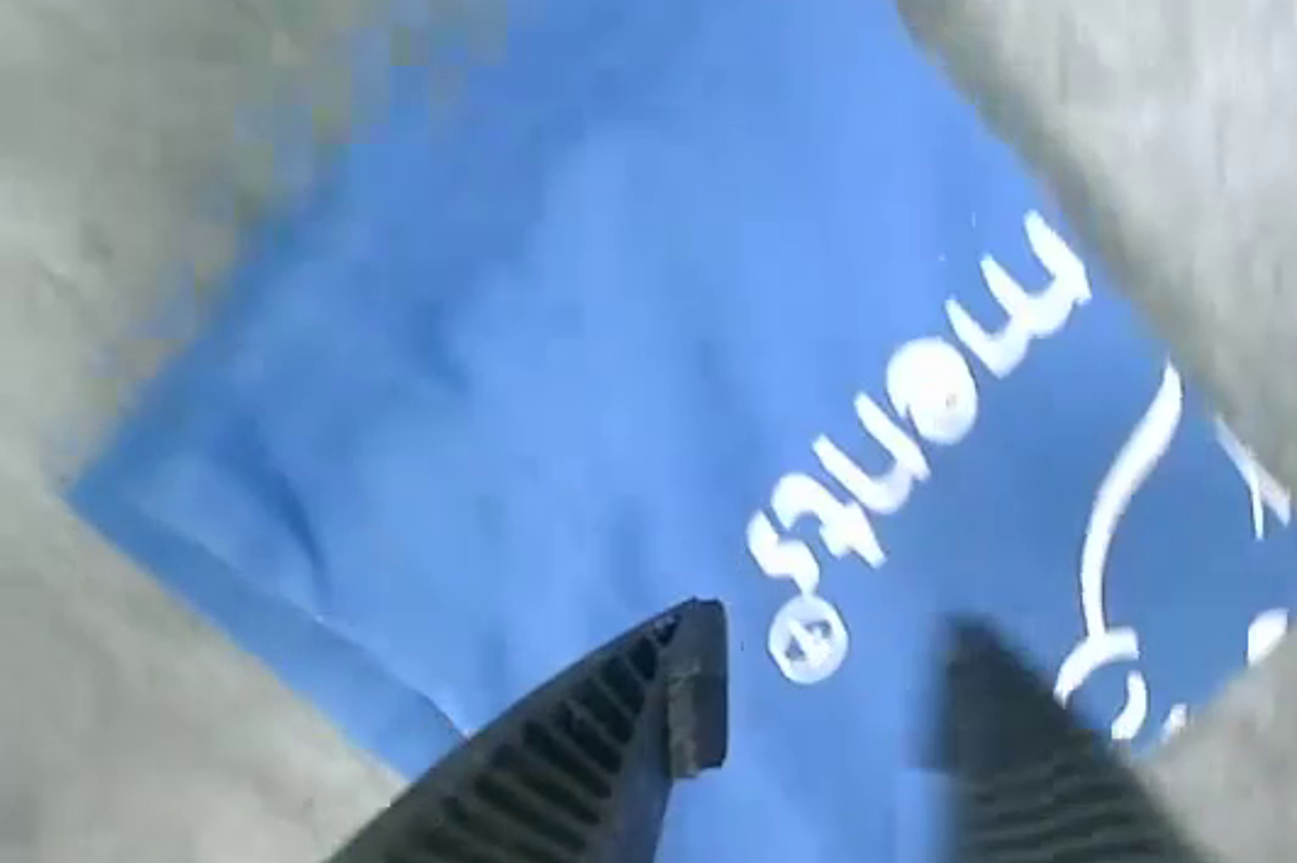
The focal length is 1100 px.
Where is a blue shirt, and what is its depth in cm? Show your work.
Pixel: (613, 286)
Endpoints: (406, 775), (1025, 171)
Apparent size = √((1025 − 406)² + (775 − 171)²) = 865 px
True size ≈ 16.0 cm
Depth = focal length × true size ÷ apparent size = 1100 × 16.0 ÷ 865 = 20.3 cm
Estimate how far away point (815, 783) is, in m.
0.22
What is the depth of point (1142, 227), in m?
0.19
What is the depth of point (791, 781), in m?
0.22
